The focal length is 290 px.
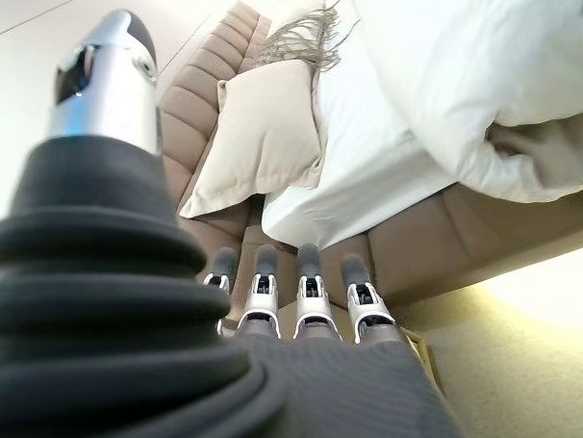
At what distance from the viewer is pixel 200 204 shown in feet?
2.633

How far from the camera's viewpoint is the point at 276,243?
0.861m

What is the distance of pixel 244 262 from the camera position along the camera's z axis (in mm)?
810

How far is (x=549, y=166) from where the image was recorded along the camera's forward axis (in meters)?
0.399

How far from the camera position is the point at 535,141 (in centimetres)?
40.2

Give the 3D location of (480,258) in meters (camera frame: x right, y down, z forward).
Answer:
(0.331, 0.071, 0.542)

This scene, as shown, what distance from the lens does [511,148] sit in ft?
1.334

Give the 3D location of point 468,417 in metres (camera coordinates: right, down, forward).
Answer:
(0.351, 0.398, 0.598)

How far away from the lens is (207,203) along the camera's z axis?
809mm

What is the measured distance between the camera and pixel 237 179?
81.2cm

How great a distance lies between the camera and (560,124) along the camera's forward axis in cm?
40.1
